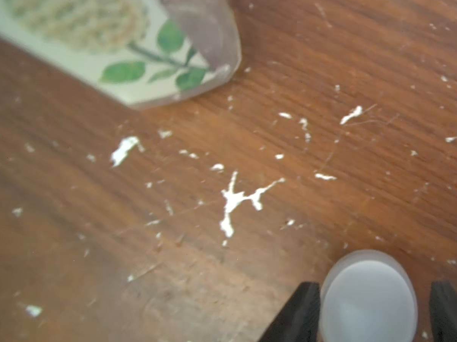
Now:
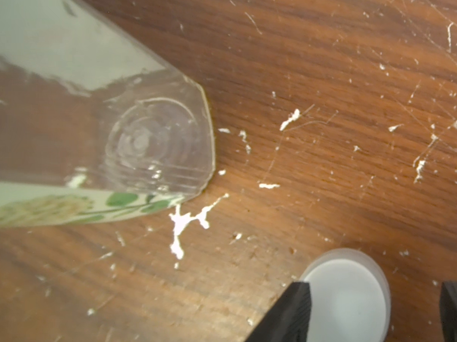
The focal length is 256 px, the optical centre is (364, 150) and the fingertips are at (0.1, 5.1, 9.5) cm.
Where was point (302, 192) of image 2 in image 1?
[357, 187]
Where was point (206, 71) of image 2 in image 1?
[272, 54]
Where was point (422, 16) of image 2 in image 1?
out of view
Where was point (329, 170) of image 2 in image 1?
[385, 170]
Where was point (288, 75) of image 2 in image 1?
[353, 72]
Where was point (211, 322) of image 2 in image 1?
[255, 305]
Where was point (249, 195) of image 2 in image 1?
[305, 183]
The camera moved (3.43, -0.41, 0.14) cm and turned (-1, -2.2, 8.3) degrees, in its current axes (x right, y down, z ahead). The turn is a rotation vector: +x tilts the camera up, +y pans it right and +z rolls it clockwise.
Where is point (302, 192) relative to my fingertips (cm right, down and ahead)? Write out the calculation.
Same point in image 1: (357, 187)
Lens distortion: small
Without the rotation = (357, 187) rotated by (1, 2.2, -8.3) degrees = (372, 182)
Parallax in x = 372 - 302 = 70 px
Pixels from centre = 372 - 364 = 8 px
Depth = (focal length × move right - pixels from centre × move ahead) / parallax = (256 × 3.43 - 8 × 0.14) / 70 = (878.08 - 1.12) / 70 = 876.96 / 70 = 12.5 cm
Right of the camera ≈ -3.0 cm
Down from the camera ≈ 1.9 cm
From the fingertips = (right, down, depth) - fingertips = (-3.0, 1.9, 12.5) - (0.1, 5.1, 9.5) = (-3.1, -3.2, 3.0) cm
Between the fingers? no
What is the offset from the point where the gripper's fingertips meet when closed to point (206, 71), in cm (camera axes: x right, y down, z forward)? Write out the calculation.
Same point in image 1: (272, 54)
Lens distortion: small
Without the rotation = (272, 54) rotated by (1, 2.2, -8.3) degrees = (269, 64)
Parallax in x = 269 - 206 = 63 px
Pixels from centre = 269 - 364 = -95 px
Depth = (focal length × move right - pixels from centre × move ahead) / parallax = (256 × 3.43 - (-95) × 0.14) / 63 = (878.08 - (-13.3)) / 63 = 891.38 / 63 = 14.1 cm
Right of the camera ≈ -8.8 cm
Down from the camera ≈ -4.1 cm
From the fingertips = (right, down, depth) - fingertips = (-8.8, -4.1, 14.1) - (0.1, 5.1, 9.5) = (-8.9, -9.2, 4.6) cm
Between the fingers? no
